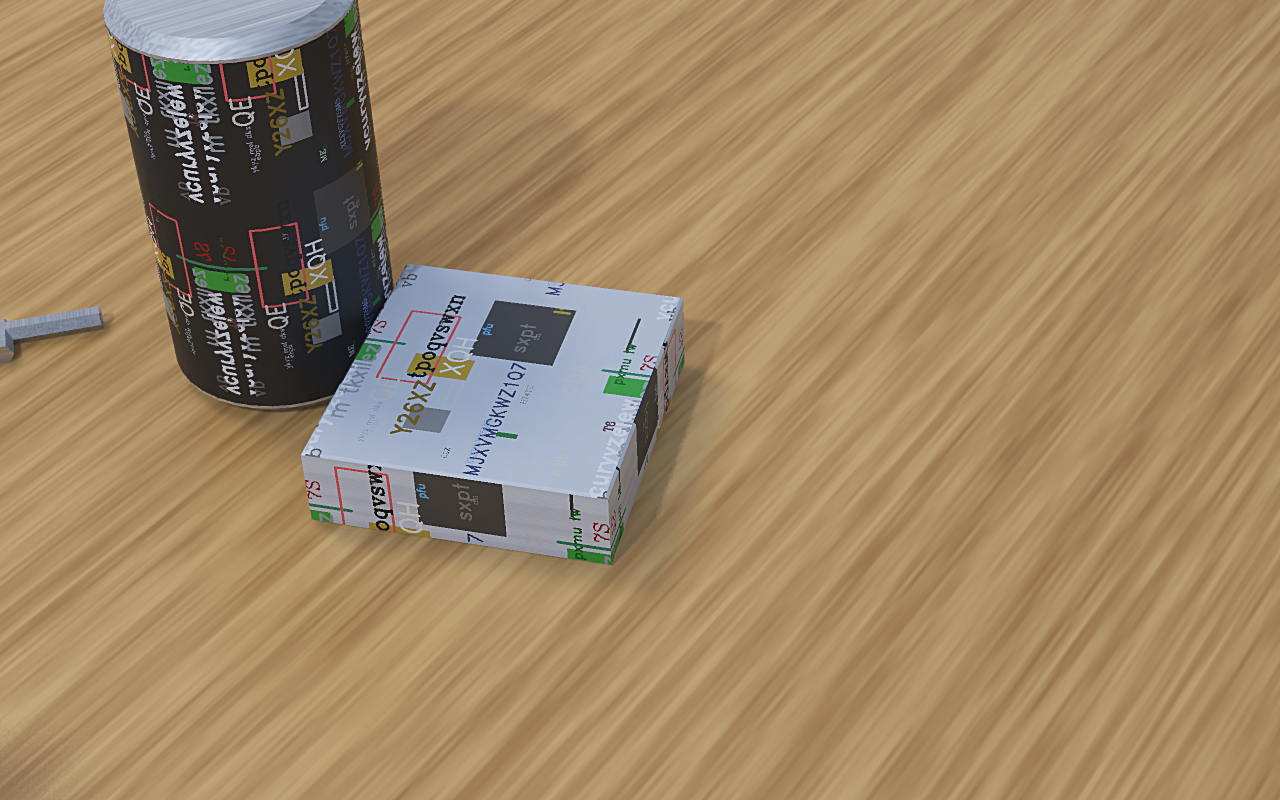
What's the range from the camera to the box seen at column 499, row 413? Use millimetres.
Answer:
About 559 mm.
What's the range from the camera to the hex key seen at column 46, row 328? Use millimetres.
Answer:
About 627 mm.
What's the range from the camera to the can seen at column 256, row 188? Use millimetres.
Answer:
About 548 mm.
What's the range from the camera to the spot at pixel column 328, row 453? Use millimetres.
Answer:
About 548 mm.
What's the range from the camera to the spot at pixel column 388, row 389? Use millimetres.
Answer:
About 568 mm.
